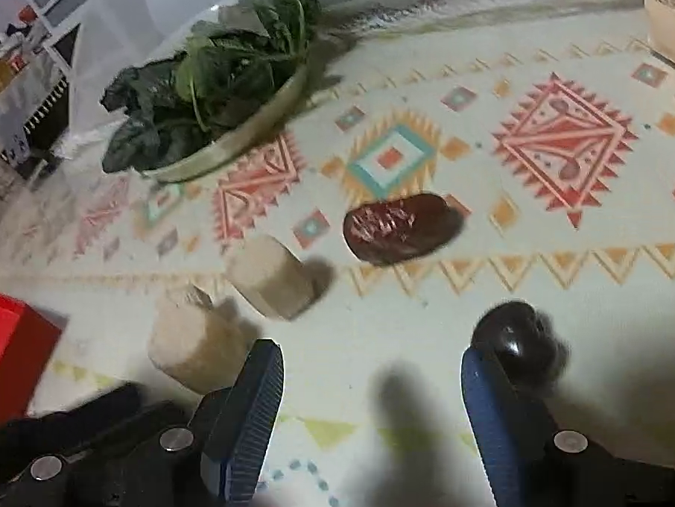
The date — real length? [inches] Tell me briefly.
Maybe 2.1 inches.
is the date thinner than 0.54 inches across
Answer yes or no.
No
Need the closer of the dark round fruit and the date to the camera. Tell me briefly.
Should be the dark round fruit.
